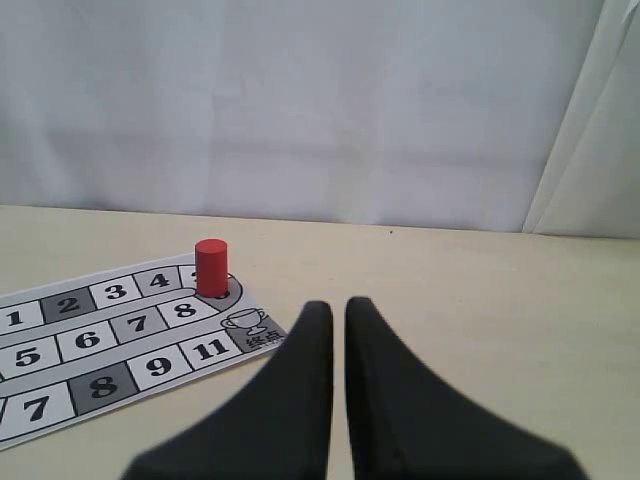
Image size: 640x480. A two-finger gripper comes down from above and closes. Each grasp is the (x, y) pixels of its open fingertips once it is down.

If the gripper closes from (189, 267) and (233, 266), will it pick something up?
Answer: Yes

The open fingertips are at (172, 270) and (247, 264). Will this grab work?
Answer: Yes

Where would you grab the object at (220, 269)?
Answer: [[185, 272], [236, 270]]

